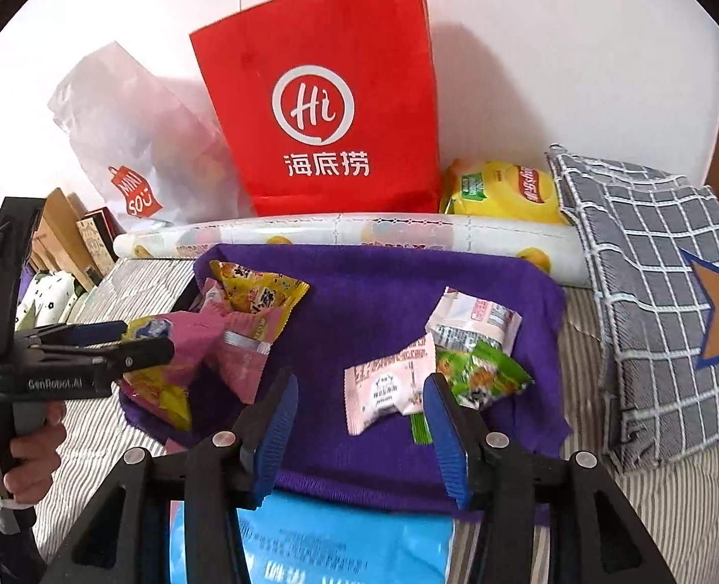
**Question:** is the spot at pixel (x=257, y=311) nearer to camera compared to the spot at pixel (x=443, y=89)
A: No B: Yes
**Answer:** B

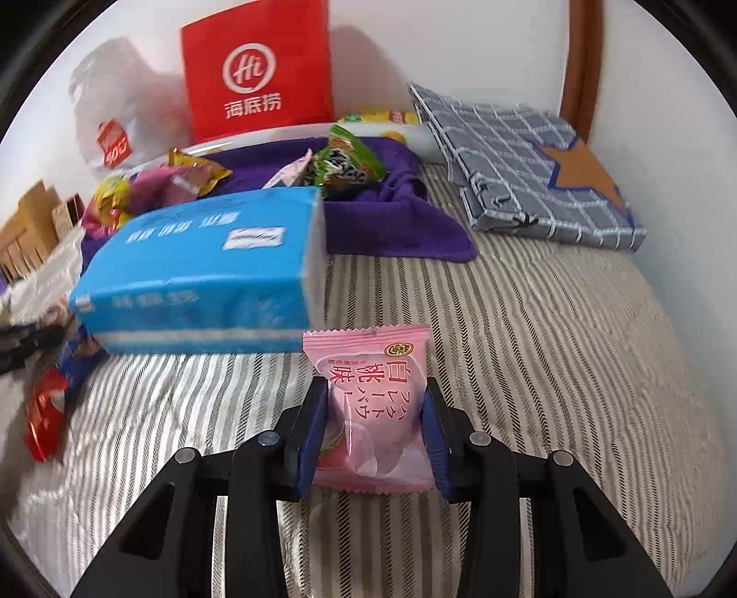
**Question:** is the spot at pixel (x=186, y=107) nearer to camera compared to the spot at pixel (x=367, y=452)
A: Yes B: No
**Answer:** B

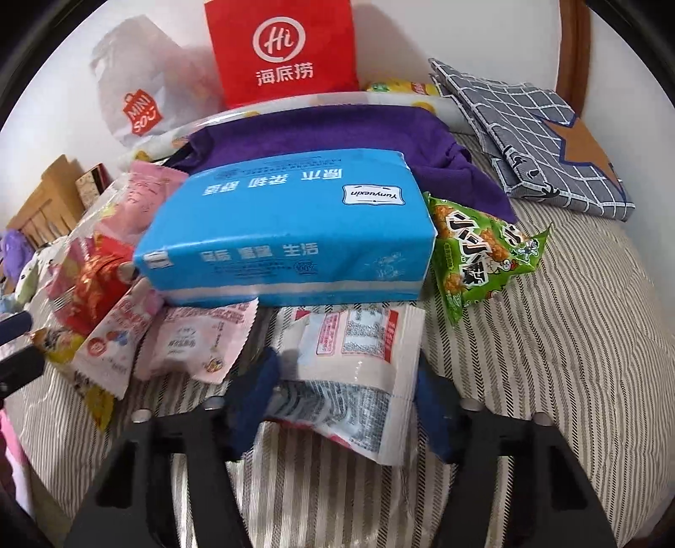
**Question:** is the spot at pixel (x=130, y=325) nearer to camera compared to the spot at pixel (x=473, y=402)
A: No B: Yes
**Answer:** A

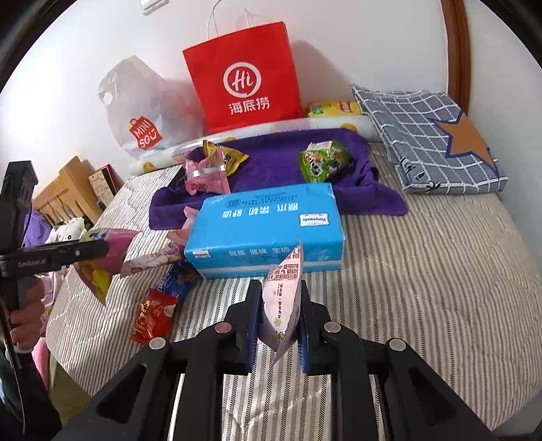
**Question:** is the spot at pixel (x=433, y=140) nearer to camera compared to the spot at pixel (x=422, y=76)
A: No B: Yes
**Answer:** B

